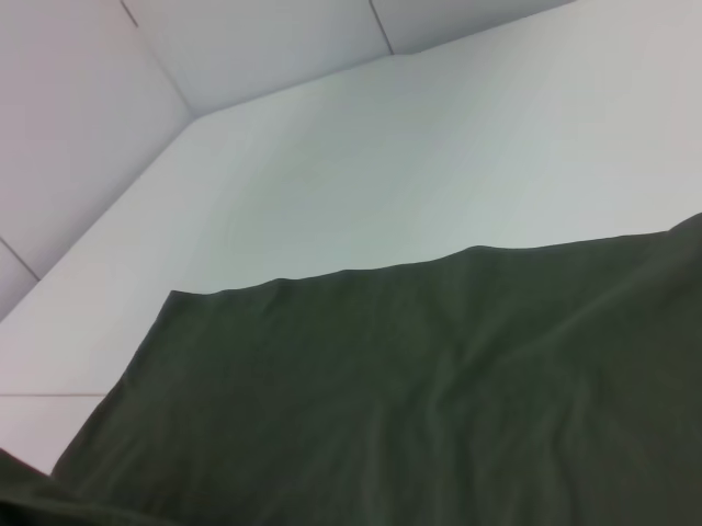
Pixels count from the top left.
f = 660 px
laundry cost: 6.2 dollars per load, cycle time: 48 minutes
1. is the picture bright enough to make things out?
yes, it's bright enough
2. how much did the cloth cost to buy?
can't tell from the photo
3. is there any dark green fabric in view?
yes, there is
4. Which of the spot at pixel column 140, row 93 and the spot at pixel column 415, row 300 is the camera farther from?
The spot at pixel column 140, row 93
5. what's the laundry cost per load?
6.2 dollars
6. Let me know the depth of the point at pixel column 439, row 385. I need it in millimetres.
410 millimeters
